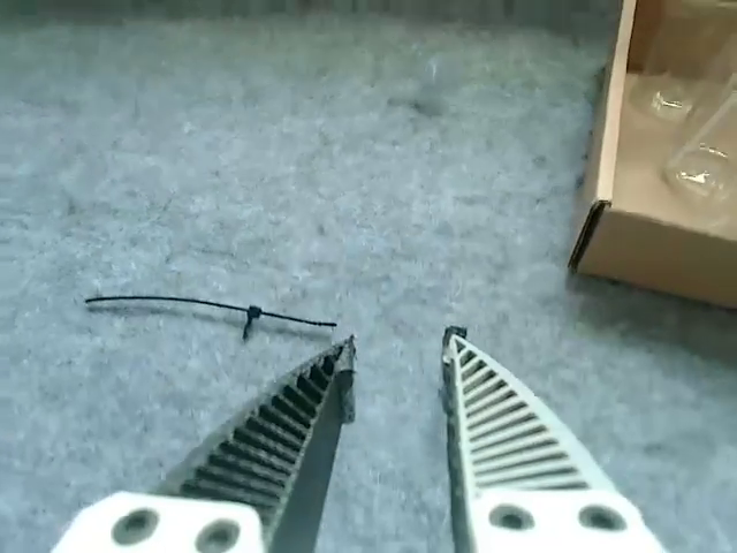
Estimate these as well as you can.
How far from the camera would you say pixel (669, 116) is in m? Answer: 0.26 m.
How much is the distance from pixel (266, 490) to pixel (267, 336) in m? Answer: I get 0.12 m.
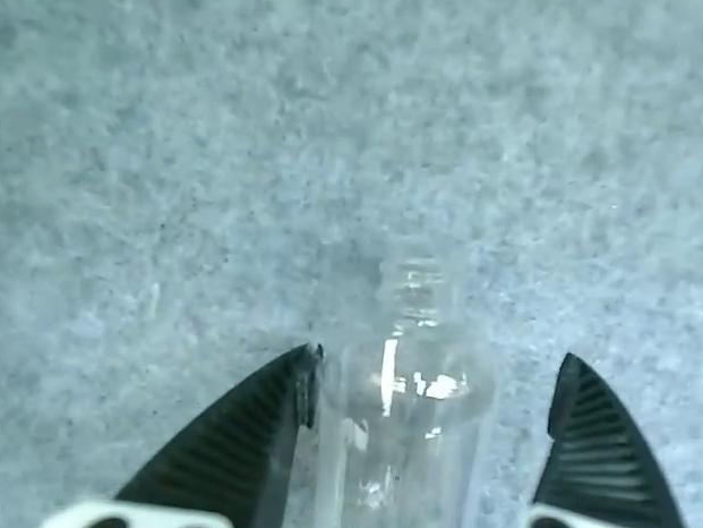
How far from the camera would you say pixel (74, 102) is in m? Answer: 0.12 m.
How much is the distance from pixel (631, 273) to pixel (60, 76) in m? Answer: I get 0.15 m.
